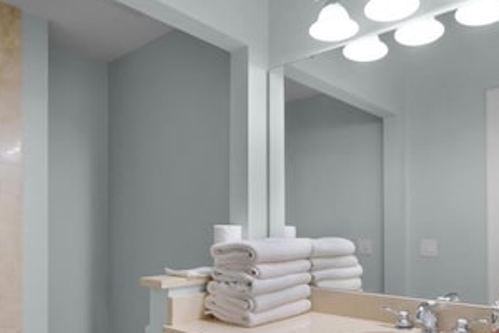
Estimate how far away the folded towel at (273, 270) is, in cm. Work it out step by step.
Edges: (244, 272), (311, 265)
True span: about 25.0 cm
Span in the image = sqrt((311 - 244)^2 + (272 - 265)^2) = 67 px
Focal length: about 420 px
Distance from the camera = focal length * true span / span in the image = 420 * 25.0 / 67 = 156.7 cm
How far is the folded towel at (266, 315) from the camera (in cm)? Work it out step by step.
Edges: (205, 312), (309, 310)
True span: about 37.9 cm
Span in the image = sqrt((309 - 205)^2 + (312 - 310)^2) = 104 px
Distance from the camera = focal length * true span / span in the image = 420 * 37.9 / 104 = 153.1 cm
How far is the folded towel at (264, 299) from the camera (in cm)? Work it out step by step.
Edges: (206, 305), (310, 295)
True span: about 37.9 cm
Span in the image = sqrt((310 - 206)^2 + (305 - 295)^2) = 104 px
Distance from the camera = focal length * true span / span in the image = 420 * 37.9 / 104 = 153.1 cm
